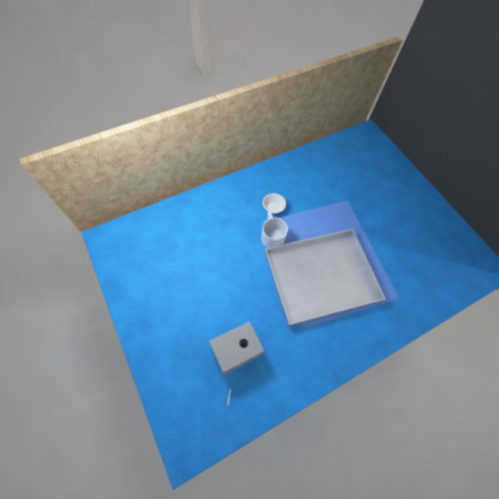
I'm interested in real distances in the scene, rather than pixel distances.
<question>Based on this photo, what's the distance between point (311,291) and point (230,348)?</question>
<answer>about 0.304 m</answer>
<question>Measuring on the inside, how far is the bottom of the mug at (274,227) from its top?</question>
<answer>about 0.061 m</answer>
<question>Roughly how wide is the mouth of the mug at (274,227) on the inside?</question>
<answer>about 0.074 m</answer>
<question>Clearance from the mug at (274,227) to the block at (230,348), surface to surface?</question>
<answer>about 0.259 m</answer>
